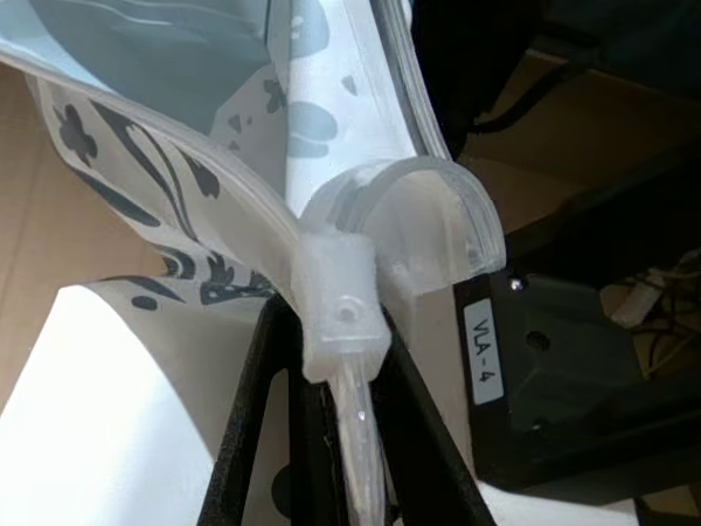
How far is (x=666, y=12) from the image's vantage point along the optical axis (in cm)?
132.6

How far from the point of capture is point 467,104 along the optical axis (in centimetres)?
55.8

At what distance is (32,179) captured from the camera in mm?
1177

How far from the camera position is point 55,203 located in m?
1.166

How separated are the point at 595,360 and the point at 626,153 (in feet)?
4.773

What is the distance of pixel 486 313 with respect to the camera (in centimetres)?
27.1

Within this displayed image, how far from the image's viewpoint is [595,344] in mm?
271

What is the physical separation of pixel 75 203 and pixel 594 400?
3.517 feet

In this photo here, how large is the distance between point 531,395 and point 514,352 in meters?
0.016

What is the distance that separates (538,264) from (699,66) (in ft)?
4.148

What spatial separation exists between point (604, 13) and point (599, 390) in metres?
1.192

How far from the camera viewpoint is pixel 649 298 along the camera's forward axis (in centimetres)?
151.3

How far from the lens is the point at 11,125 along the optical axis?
1.226 meters

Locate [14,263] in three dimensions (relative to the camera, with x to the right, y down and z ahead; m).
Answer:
(-0.494, -0.001, 1.069)

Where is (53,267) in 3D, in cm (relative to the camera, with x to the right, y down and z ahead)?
(-44.5, 0.5, 109.6)

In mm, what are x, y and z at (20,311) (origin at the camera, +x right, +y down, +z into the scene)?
(-467, 67, 1025)

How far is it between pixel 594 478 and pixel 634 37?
49.68 inches

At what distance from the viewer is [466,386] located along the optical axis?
0.265 meters
